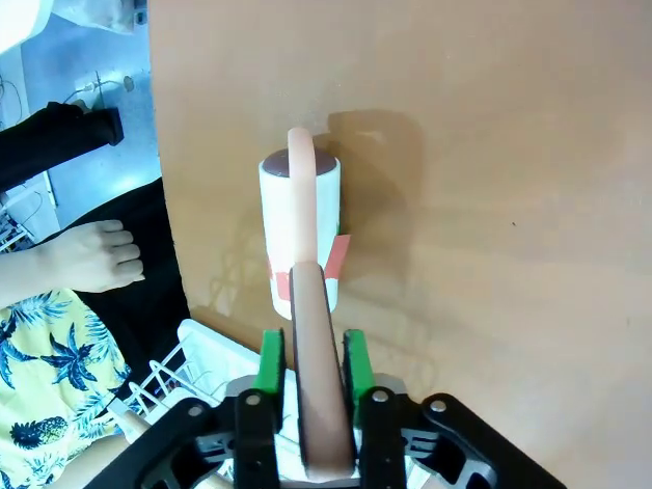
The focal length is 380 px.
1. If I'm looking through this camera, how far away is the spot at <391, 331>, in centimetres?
The depth is 27.3 centimetres.
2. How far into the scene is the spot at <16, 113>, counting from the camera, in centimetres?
206.9 centimetres or so.
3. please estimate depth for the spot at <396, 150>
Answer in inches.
Estimated at 7.8 inches.
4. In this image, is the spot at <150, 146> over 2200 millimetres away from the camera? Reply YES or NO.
NO.
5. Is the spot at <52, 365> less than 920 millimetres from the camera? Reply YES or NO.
YES.
